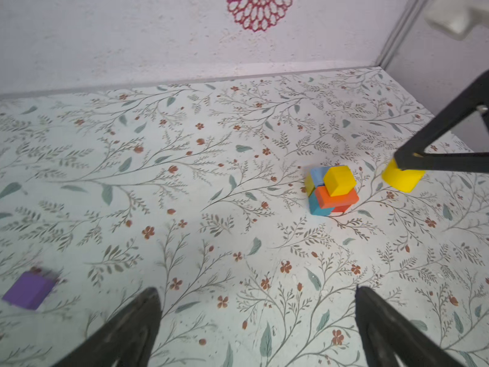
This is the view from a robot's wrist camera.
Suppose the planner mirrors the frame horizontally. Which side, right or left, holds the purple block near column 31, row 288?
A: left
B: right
B
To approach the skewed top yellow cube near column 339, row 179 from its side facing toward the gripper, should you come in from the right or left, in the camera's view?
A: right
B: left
B
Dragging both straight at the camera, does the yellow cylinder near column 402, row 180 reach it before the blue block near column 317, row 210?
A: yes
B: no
A
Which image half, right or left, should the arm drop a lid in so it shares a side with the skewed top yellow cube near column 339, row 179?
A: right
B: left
A
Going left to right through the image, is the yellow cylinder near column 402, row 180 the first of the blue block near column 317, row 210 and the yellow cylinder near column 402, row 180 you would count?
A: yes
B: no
B
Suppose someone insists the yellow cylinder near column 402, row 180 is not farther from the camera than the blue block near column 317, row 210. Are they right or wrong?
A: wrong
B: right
B
